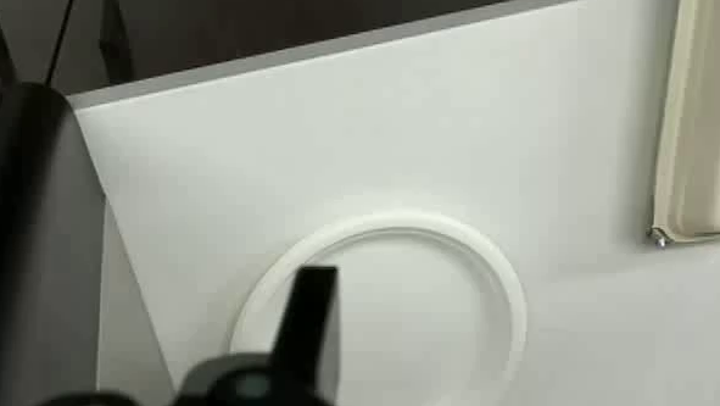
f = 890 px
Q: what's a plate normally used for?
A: Serving or holding food.
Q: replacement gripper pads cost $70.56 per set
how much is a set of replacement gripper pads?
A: A set costs $70.56.
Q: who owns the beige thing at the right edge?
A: Can't tell who owns it from a photo.
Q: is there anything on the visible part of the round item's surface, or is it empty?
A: The part in view looks empty.
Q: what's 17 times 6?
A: 17 times 6 is 102.
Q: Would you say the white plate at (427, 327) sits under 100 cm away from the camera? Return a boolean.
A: true
